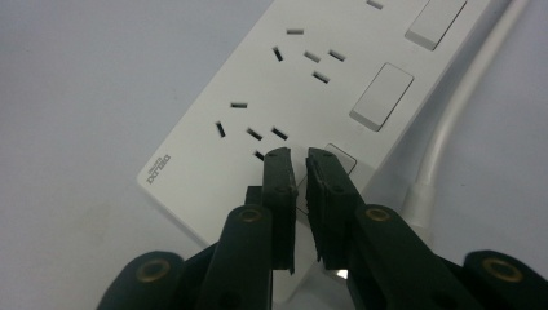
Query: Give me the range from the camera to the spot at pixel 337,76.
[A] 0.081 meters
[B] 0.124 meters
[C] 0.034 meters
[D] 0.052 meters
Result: [B] 0.124 meters
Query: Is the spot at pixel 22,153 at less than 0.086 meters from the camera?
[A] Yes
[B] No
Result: [B] No
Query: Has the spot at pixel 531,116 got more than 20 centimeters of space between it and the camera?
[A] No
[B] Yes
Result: [A] No
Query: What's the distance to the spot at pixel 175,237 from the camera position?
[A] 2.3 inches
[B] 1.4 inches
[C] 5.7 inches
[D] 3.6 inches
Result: [C] 5.7 inches
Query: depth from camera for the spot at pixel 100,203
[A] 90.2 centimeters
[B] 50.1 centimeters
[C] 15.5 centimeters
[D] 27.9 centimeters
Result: [C] 15.5 centimeters
